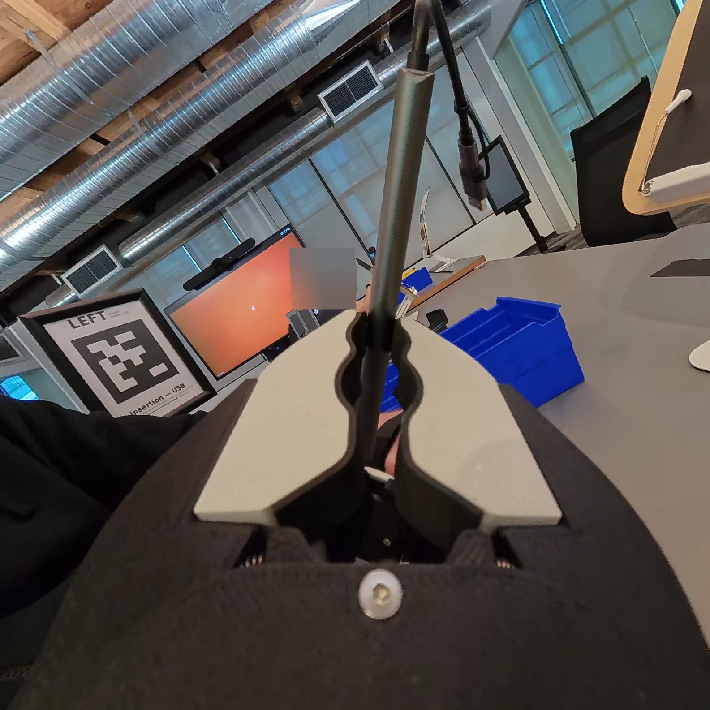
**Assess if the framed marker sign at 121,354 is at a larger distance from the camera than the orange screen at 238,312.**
No.

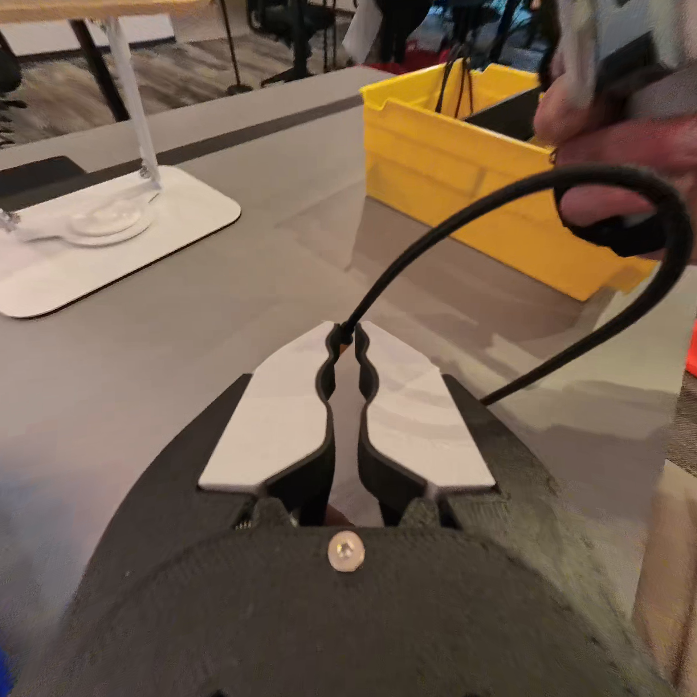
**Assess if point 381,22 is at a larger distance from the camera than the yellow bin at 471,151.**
Yes.

